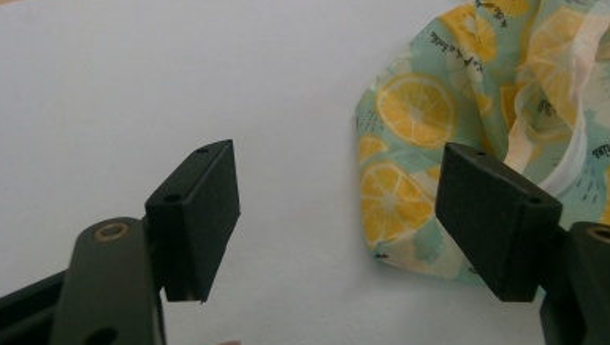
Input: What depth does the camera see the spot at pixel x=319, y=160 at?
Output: 20.7 centimeters
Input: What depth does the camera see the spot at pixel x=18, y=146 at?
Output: 20.8 centimeters
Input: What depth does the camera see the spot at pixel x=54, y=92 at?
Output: 23.0 centimeters
